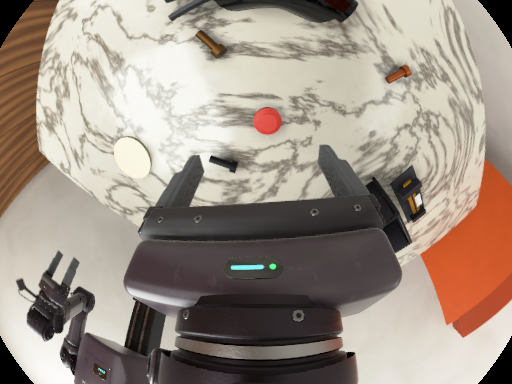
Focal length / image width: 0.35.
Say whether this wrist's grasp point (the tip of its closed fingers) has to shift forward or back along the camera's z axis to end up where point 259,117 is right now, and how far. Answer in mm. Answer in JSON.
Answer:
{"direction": "forward", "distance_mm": 66}

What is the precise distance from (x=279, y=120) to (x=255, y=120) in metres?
0.033

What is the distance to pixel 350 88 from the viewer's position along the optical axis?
0.653ft

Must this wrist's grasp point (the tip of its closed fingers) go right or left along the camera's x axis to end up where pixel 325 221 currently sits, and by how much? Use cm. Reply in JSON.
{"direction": "right", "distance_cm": 2.5}

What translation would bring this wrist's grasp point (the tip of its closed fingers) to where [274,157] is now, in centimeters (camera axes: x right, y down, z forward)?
(2.6, -2.4, 11.8)

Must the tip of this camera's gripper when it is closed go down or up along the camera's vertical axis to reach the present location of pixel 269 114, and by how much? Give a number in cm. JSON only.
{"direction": "up", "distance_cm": 7.2}

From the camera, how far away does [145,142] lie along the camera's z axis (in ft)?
0.849

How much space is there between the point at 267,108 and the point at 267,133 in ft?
0.121

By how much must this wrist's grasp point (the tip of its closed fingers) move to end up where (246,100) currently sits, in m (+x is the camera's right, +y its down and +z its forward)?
(-0.016, -0.094, 0.061)

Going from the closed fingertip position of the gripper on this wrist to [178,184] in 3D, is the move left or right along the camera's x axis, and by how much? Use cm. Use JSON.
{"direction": "left", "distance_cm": 6.0}

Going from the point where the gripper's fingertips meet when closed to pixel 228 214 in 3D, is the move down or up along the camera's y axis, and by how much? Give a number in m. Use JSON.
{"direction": "down", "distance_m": 0.042}

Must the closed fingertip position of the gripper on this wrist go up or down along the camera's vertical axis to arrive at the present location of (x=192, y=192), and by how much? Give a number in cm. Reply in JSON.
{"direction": "down", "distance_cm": 3.2}

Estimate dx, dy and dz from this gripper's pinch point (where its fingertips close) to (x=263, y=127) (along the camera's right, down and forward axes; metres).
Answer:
(0.007, -0.057, 0.073)

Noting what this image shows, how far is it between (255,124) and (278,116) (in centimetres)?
3.4

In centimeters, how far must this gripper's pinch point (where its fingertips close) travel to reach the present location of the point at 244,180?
15.1

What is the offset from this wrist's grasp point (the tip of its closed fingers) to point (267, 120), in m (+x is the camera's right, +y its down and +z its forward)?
(0.012, -0.065, 0.066)

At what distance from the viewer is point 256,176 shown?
0.996 feet

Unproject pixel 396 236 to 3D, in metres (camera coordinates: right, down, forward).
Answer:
(0.335, 0.106, 0.320)

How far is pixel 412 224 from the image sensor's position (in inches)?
15.71

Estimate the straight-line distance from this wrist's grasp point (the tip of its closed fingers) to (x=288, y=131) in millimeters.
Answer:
116
